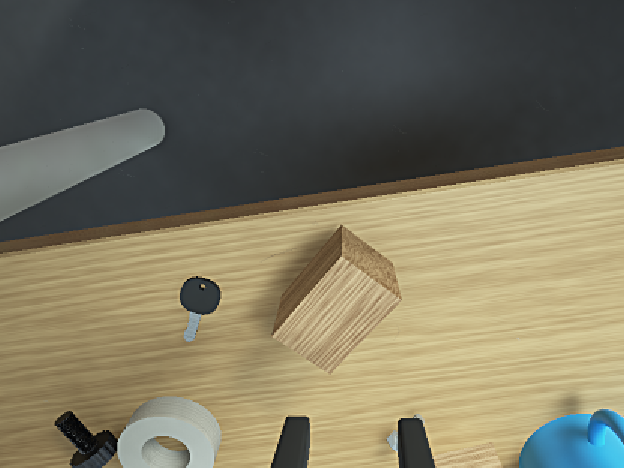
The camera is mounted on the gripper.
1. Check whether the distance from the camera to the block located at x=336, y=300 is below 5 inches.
no
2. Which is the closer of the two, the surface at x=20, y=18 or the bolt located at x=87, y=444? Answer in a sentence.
That would be the bolt located at x=87, y=444.
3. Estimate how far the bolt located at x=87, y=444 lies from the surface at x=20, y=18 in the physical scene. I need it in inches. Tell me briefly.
Just about 43.8 inches.
